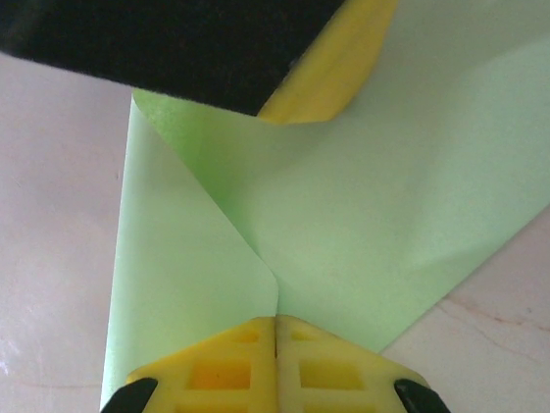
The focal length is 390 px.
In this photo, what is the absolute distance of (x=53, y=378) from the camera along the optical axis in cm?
12.0

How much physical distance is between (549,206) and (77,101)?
0.468 ft

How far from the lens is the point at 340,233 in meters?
0.096

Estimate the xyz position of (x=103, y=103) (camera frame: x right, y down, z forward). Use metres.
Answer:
(-0.058, -0.035, 0.129)

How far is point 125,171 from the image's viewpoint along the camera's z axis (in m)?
0.121

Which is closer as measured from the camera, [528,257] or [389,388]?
[389,388]

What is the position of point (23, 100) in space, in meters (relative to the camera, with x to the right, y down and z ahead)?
(-0.096, -0.040, 0.143)

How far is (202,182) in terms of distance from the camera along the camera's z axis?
0.111m

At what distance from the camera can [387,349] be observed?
8.9cm

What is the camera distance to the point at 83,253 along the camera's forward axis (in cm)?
12.3

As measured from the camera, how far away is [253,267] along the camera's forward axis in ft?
0.336

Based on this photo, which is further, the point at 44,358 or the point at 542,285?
the point at 44,358

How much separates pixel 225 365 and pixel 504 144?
0.076 m

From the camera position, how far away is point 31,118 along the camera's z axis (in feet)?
0.459

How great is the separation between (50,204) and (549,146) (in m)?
0.145

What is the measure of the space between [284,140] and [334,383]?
6.0 cm

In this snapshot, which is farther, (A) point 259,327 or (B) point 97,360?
(B) point 97,360
